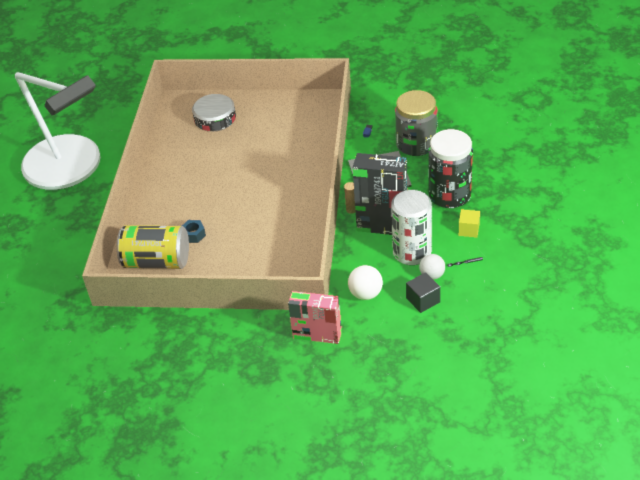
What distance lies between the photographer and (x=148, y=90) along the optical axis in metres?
2.07

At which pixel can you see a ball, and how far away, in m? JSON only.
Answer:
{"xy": [365, 282], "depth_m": 1.696}

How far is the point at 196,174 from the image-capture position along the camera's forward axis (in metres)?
1.98

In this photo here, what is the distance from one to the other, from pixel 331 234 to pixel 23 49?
96.3 cm

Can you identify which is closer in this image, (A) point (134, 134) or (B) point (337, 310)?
(B) point (337, 310)

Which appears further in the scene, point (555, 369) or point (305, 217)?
point (305, 217)

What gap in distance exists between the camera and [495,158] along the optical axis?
1.96 m

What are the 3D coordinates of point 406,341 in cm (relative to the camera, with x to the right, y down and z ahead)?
(13.9, 16.3, 166.8)

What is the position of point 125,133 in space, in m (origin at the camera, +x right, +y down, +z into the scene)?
(-0.391, -0.214, 2.092)

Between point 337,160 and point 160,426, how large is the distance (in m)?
0.59

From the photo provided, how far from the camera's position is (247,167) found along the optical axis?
198.8cm

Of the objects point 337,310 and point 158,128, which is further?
point 158,128

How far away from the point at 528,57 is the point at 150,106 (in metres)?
0.79

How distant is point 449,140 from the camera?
1808 mm

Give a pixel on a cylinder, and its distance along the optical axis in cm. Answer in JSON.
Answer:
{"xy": [349, 197], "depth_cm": 185.4}

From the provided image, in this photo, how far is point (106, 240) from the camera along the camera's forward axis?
1821 mm

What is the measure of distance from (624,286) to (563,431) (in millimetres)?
312

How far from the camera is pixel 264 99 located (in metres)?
2.13

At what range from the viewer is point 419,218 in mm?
1700
